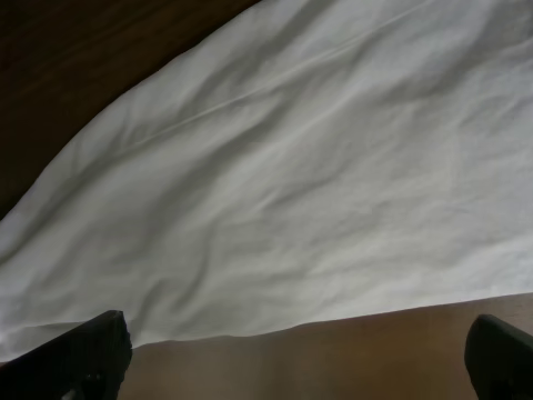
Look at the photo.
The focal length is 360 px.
In the approach direction, what's the distance between the fingertips and the white fabric at pixel (353, 167)? Answer in centimetres. 11.3
How far must the arm move sideways so the gripper is aligned with the white fabric at pixel (353, 167)? Answer in centimetres. right 3.0
